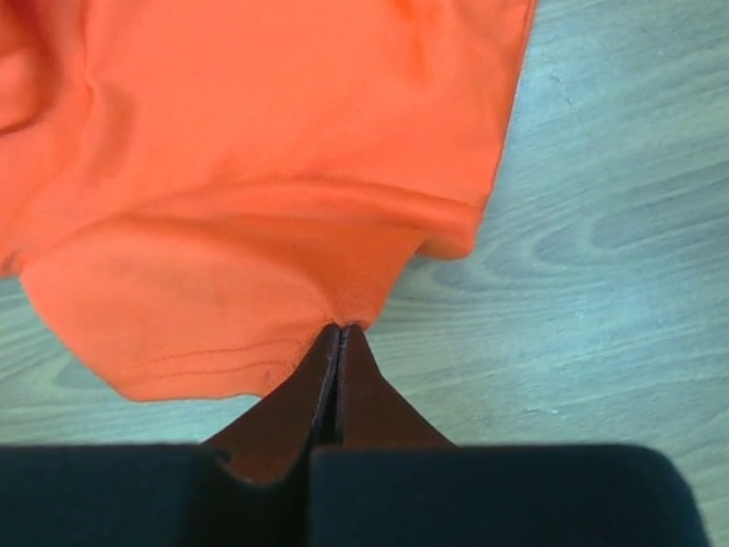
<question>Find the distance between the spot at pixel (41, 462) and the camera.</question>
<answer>3.4 cm</answer>
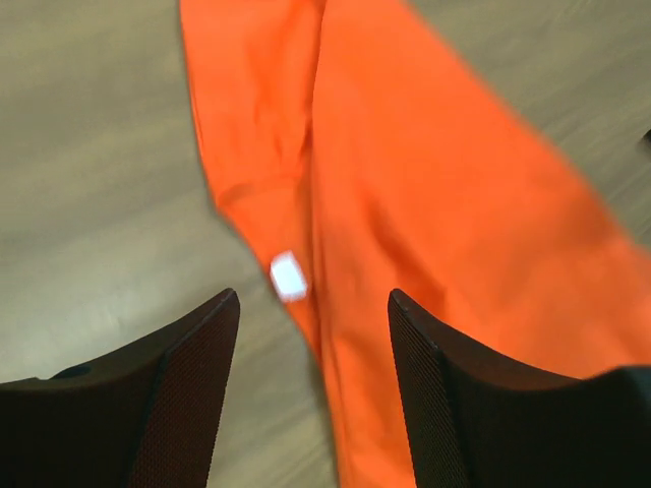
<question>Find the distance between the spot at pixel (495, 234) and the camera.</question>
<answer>29.4 cm</answer>
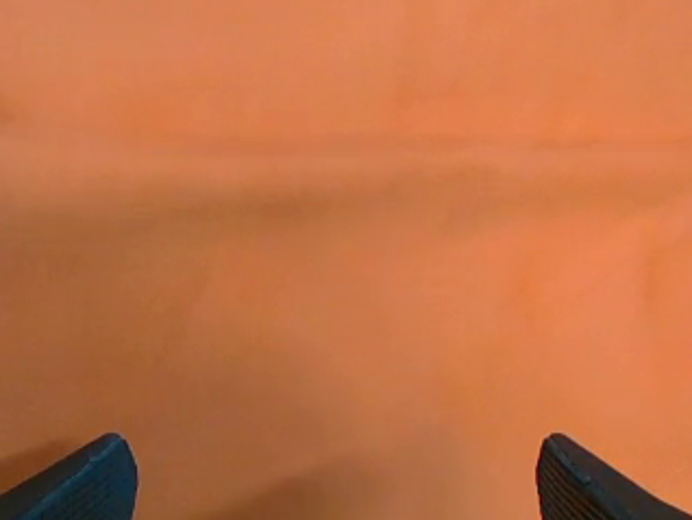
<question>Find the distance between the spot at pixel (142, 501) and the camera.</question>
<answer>16.5 cm</answer>
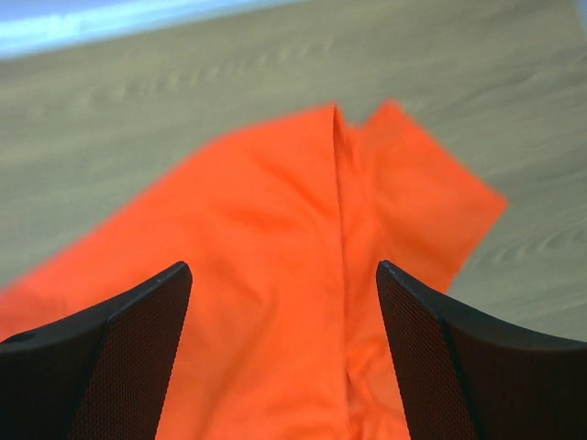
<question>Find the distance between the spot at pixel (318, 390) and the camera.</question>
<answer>30.4 cm</answer>
